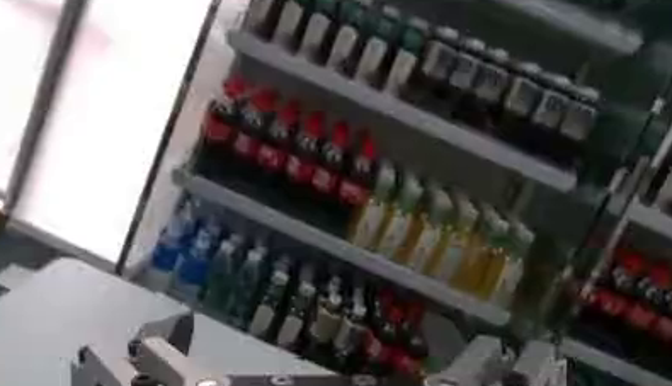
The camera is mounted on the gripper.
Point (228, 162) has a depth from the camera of 137.9cm.
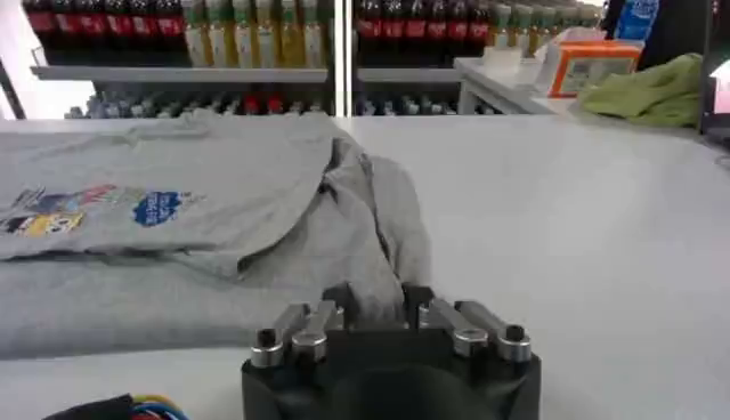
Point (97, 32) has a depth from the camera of 111.5cm.
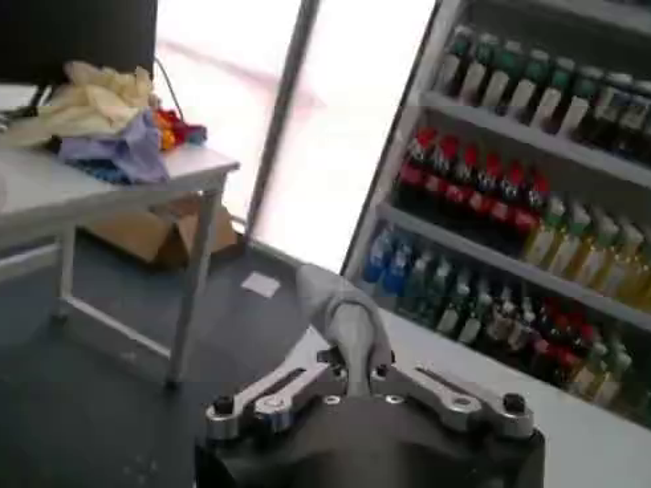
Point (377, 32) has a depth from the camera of 185.2cm.
